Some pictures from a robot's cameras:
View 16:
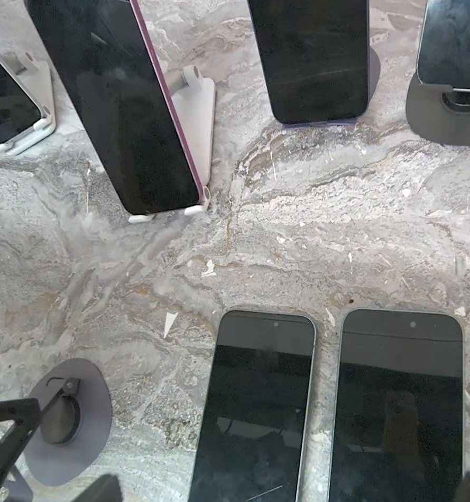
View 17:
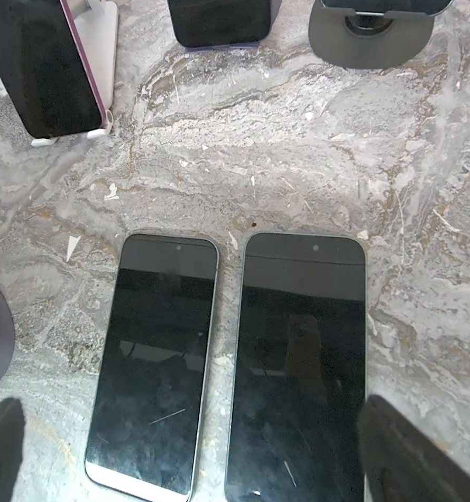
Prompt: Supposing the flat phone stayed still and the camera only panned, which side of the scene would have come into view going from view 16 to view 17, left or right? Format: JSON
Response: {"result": "right"}

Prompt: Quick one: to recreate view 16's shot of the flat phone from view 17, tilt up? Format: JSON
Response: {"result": "yes"}

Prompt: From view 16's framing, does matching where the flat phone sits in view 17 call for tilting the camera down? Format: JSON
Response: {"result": "yes"}

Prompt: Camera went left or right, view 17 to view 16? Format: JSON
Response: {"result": "left"}

